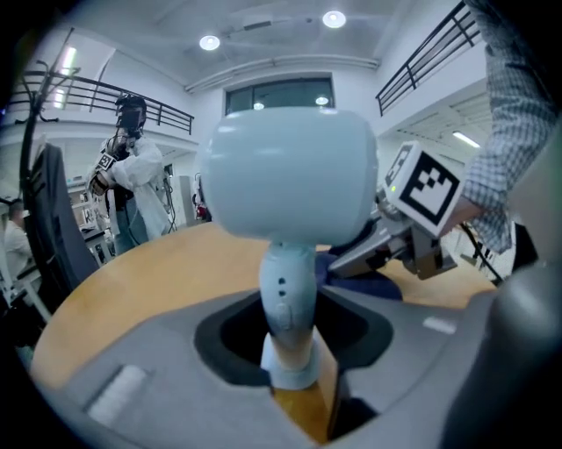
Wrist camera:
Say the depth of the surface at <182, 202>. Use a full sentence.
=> Along the camera's viewing axis, the surface at <182, 202> is 343 centimeters out.
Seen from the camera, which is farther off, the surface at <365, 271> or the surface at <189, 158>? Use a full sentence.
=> From the camera's viewpoint, the farther of the surface at <365, 271> and the surface at <189, 158> is the surface at <189, 158>.
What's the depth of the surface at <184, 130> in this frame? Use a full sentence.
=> The distance from the camera to the surface at <184, 130> comes out to 299 centimeters.
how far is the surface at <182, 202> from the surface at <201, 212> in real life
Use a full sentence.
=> The 3D distance between the surface at <201, 212> and the surface at <182, 202> comes to 78 centimeters.
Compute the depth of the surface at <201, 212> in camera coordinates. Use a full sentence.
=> The z-distance from the camera to the surface at <201, 212> is 349 centimeters.
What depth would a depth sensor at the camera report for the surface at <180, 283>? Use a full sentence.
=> Relative to the camera, the surface at <180, 283> sits at a depth of 20 centimeters.
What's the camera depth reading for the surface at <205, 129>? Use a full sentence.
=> Judging by eye, the surface at <205, 129> is 320 centimeters from the camera.
